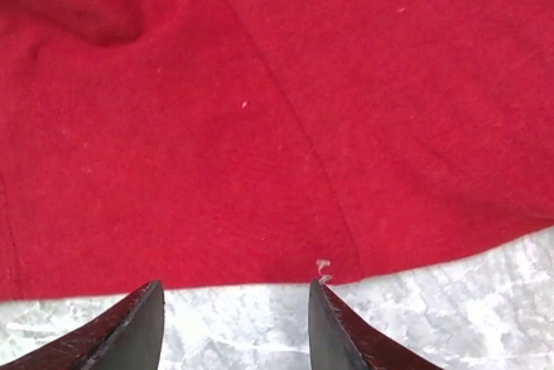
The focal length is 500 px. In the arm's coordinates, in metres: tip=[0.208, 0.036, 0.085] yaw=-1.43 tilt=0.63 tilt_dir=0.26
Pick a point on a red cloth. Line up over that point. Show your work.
Red cloth: pixel (192, 109)
Spot straight below the gripper: (255, 231)
Gap right in the picture ~ -0.028 m
Gap up in the picture ~ 0.053 m
Picture right, in the arm's axes = (cos(yaw), sin(yaw)) = (cos(-1.43), sin(-1.43)) = (0.140, -0.990)
Picture up, in the arm's axes = (-sin(yaw), cos(yaw)) = (0.990, 0.140)
Move = gap right * picture right + gap up * picture up = -0.028 * (0.140, -0.990) + 0.053 * (0.990, 0.140) = (0.049, 0.035) m
Target = tip + move = (0.208, 0.036) + (0.049, 0.035) = (0.257, 0.071) m
Length of the move = sqrt(0.049**2 + 0.035**2) = 0.060 m
Lined up before the move (within 0.02 m)? 0.060 >= 0.02, so no
